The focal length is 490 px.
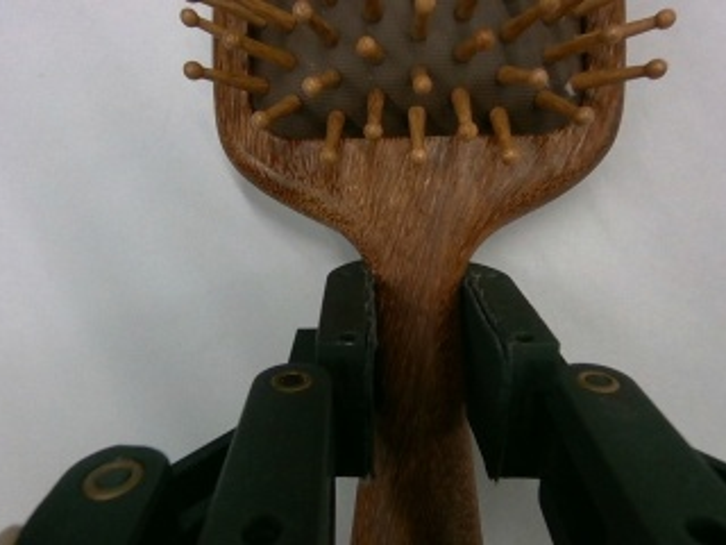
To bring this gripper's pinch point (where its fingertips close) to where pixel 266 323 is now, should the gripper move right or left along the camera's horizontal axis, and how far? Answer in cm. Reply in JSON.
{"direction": "left", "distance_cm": 3.2}

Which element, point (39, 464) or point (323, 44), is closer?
point (323, 44)

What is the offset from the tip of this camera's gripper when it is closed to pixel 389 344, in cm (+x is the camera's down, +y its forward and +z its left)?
(0.5, -3.1, 0.6)

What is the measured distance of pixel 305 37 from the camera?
0.080m

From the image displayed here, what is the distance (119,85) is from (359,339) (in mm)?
90

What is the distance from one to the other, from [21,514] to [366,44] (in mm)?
122

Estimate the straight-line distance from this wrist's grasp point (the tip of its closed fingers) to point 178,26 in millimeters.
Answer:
83

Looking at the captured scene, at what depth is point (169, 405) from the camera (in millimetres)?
110

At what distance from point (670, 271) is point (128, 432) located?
12.5 centimetres

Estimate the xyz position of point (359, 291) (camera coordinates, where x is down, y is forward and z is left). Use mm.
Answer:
(3, 80, 1)

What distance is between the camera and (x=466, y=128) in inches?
2.96

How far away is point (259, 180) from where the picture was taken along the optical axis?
0.085m

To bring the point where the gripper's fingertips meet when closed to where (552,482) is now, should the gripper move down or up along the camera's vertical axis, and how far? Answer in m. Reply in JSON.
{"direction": "down", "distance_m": 0.022}

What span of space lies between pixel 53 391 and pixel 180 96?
0.073m

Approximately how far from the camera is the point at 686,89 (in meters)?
0.109

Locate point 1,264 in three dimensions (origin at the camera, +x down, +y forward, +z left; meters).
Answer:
(-0.002, 0.113, 0.083)

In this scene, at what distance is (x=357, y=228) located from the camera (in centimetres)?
8.2

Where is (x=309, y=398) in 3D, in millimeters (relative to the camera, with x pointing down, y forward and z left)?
(16, 62, 7)

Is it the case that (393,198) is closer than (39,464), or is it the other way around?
(393,198)

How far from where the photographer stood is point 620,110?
3.20 inches

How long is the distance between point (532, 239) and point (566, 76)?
38mm

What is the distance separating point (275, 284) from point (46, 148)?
6.2 centimetres

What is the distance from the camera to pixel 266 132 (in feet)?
0.276

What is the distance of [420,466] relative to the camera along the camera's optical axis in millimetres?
79

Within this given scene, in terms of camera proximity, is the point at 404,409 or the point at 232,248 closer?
the point at 404,409
